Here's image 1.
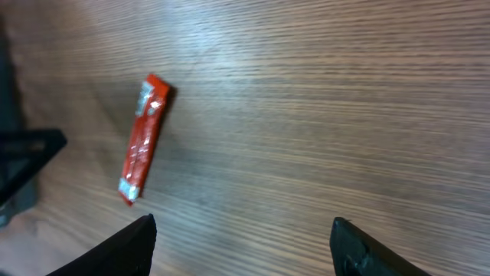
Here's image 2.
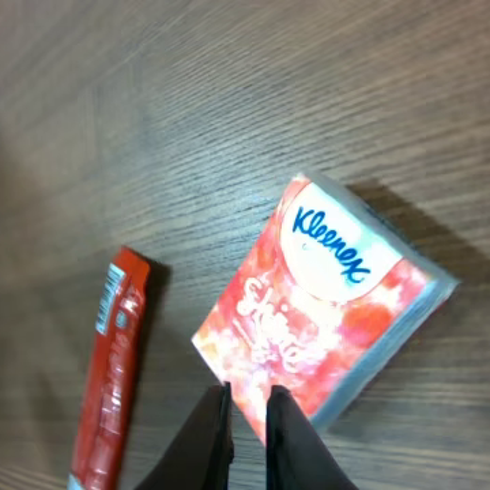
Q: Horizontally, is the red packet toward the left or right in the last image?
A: right
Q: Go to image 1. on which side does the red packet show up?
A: left
